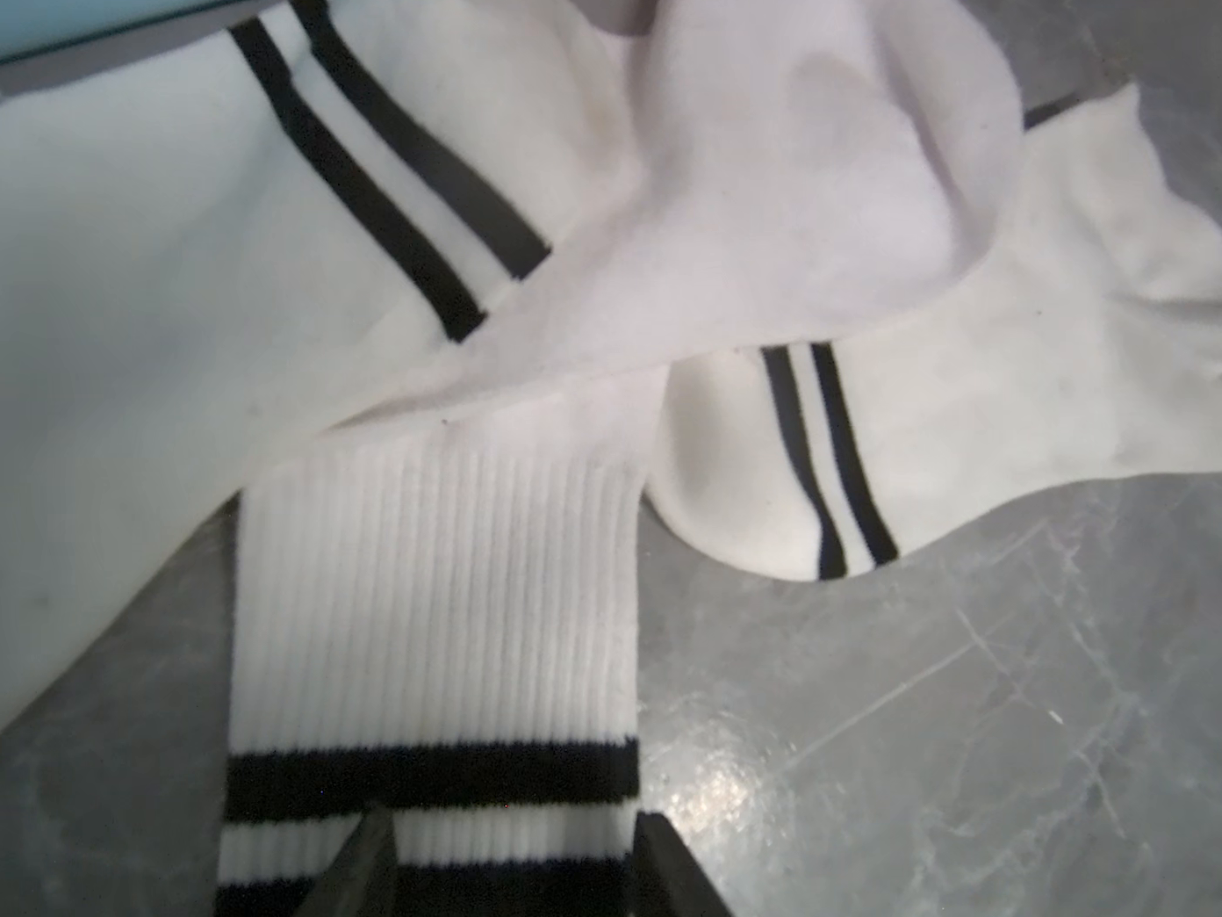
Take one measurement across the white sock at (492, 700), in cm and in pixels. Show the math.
Real span: about 7.0 cm
Edges: (231, 693), (636, 705)
Apparent span = sqrt((636 - 231)^2 + (705 - 693)^2) = 405 px
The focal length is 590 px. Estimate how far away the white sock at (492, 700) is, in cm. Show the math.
Depth = focal length * real span / apparent span = 590 * 7.0 / 405 = 10.2 cm
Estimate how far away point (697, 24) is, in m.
0.126
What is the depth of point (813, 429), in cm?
12.2
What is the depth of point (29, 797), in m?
0.091
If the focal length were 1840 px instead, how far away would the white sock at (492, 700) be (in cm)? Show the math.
Depth = focal length * real span / apparent span = 1840 * 7.0 / 405 = 31.8 cm
